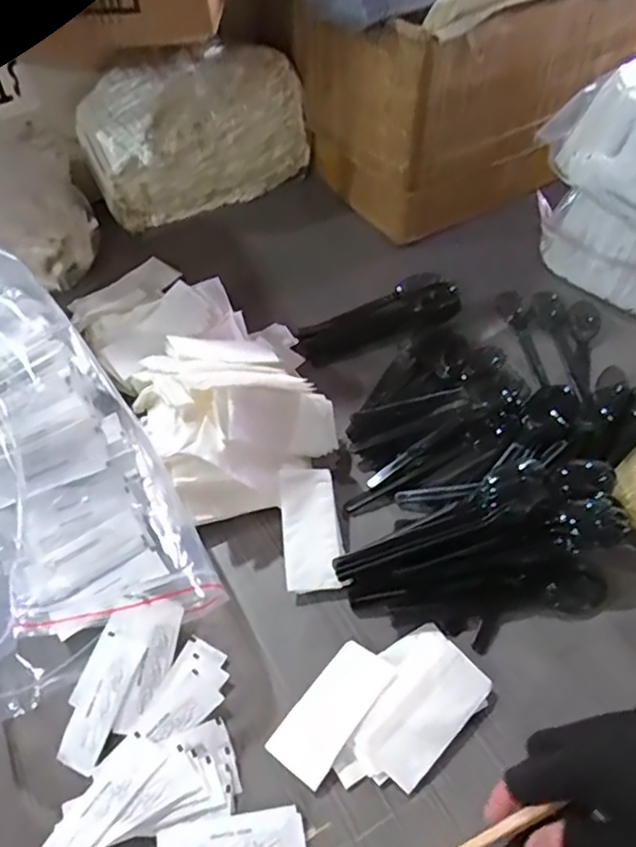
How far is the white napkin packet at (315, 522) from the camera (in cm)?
49.7
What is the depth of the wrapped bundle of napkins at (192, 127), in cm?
74.4
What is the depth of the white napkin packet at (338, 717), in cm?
43.3
